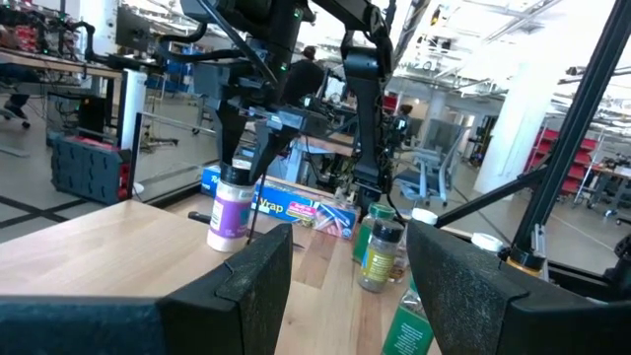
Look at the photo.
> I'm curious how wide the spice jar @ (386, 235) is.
41 millimeters
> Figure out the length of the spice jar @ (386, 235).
112 millimeters
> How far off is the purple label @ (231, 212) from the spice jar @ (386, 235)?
218 millimeters
